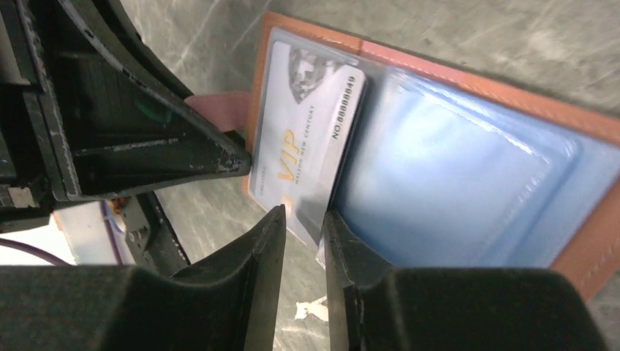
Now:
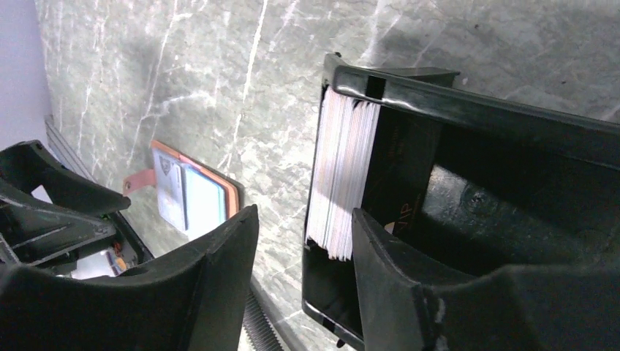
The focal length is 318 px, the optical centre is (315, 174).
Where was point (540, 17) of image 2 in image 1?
out of view
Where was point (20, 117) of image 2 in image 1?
out of view
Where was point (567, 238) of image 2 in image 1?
out of view
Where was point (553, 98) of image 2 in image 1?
out of view
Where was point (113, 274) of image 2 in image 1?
[105, 229]
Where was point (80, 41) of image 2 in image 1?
out of view
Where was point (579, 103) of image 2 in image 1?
out of view
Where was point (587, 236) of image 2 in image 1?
out of view
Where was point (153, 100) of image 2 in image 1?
out of view
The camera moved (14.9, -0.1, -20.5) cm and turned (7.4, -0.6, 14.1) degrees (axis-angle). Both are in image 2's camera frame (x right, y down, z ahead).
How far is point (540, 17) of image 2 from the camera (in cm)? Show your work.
Match in image 1: out of view, so can't triangulate
Depth by eye ≈ 13.4 cm
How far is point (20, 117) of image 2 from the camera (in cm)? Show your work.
Match in image 1: out of view, so can't triangulate
Depth by eye ≈ 60.9 cm
